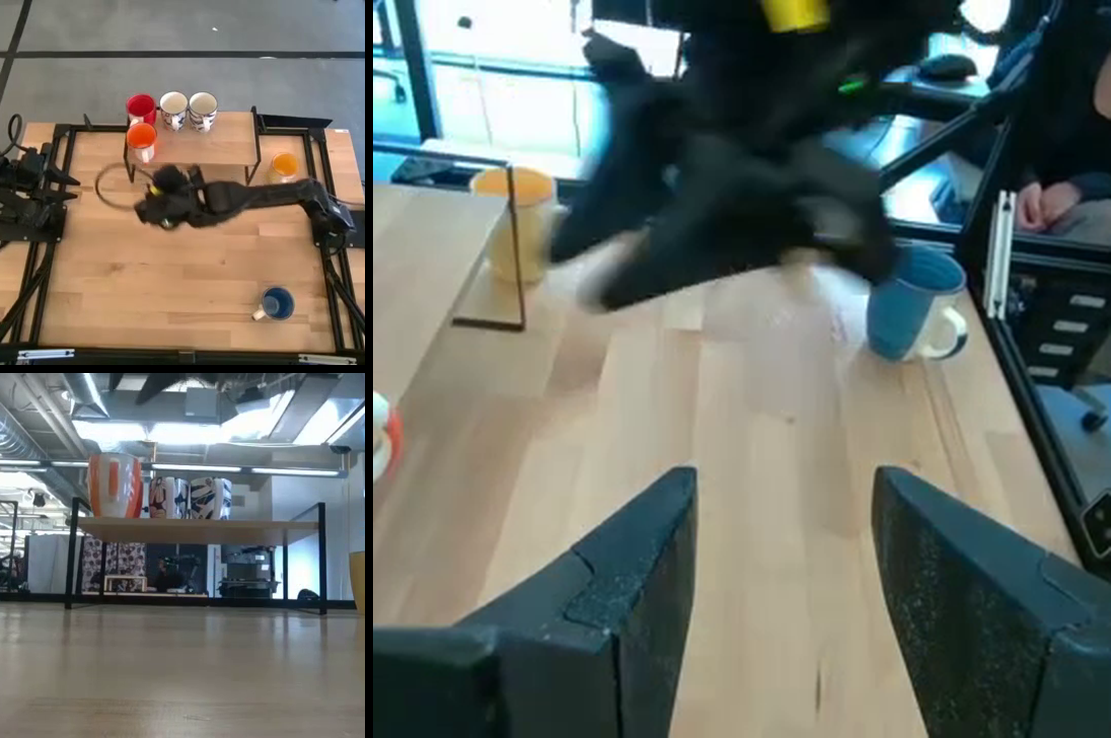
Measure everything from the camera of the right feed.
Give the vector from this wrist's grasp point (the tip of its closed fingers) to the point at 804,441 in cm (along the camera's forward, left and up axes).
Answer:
(49.9, -5.0, -4.7)

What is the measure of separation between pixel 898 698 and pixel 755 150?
0.38 m

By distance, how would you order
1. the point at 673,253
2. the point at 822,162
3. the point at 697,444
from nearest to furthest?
the point at 822,162, the point at 673,253, the point at 697,444

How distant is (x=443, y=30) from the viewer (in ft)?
8.08

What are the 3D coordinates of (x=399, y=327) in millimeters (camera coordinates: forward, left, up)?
(434, 230, 28)

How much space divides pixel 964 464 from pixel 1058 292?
38.9cm

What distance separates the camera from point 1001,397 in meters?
0.70

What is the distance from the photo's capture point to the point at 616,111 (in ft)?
0.93

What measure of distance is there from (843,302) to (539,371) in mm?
355

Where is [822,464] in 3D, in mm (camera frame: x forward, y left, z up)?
(591, -71, -85)

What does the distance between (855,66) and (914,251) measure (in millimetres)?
436

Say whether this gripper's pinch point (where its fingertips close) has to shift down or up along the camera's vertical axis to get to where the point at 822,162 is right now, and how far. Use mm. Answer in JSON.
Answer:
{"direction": "up", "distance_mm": 90}

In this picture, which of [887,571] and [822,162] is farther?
[822,162]

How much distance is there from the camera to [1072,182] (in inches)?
53.31

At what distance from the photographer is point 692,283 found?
0.27 metres

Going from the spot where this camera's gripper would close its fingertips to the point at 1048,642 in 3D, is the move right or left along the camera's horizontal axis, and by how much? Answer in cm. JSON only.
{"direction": "right", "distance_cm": 2.0}

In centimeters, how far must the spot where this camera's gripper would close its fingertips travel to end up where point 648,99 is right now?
22.6

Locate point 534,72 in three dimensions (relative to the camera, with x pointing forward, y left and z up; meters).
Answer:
(2.731, 0.868, 1.232)

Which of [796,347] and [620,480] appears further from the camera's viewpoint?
[796,347]

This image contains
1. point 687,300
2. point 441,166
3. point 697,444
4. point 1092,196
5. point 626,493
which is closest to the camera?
point 626,493

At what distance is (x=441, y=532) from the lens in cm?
49.0

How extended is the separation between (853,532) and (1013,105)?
508mm

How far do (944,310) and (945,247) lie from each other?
25.9 centimetres

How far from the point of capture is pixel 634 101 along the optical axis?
283 mm

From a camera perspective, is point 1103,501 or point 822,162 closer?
point 822,162

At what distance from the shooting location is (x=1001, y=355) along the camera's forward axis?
749mm

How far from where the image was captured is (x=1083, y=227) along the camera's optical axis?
1.24 meters
